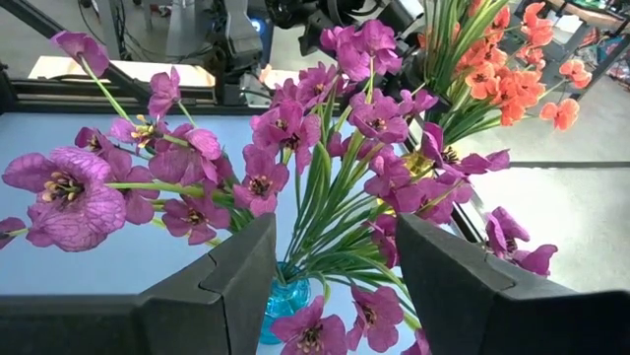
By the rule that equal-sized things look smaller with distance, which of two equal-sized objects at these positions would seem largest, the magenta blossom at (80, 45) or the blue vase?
The magenta blossom
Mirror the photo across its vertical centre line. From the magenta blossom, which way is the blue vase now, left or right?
Left
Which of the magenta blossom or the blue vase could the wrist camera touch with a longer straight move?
The blue vase
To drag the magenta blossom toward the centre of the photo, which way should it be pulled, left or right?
Right
